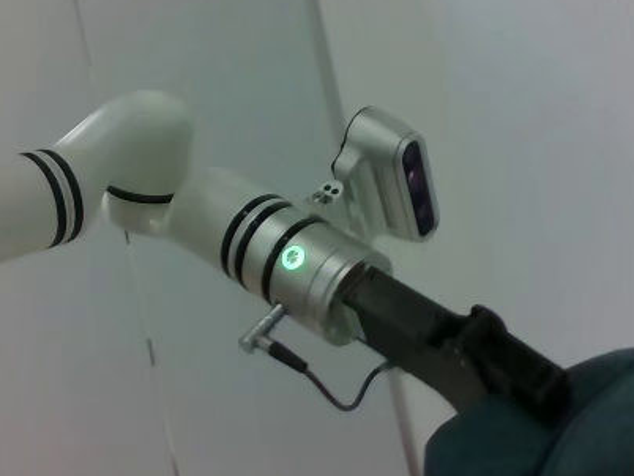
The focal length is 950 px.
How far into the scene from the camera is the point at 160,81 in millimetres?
1517

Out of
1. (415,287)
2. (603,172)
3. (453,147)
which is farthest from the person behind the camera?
(415,287)

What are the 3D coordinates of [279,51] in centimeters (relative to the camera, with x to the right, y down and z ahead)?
(-6.0, -30.4, 154.2)

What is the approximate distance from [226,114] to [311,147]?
14.7 centimetres

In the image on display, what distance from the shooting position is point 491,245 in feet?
3.623

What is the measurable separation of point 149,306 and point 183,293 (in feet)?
0.188

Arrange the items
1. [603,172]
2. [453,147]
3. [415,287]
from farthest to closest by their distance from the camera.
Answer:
[415,287] → [453,147] → [603,172]

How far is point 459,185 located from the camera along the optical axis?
3.758ft

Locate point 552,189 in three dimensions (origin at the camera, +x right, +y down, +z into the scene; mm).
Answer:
(235, -48, 959)

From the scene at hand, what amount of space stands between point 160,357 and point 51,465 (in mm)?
232

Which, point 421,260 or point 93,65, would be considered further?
point 93,65

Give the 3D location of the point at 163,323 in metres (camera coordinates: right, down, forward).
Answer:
(-0.242, 0.135, 1.497)

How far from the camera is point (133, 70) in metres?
1.515

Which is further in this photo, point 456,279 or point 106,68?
point 106,68

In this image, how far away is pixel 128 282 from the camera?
1.495 m

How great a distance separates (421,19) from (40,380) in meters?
0.796

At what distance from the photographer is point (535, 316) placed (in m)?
1.047

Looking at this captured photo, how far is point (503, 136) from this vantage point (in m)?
1.017

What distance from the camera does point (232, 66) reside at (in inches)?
60.32

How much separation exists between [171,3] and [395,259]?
21.75 inches

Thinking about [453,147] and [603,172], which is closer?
[603,172]

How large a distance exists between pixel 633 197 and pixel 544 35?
18.1 centimetres

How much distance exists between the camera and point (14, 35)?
1497 mm
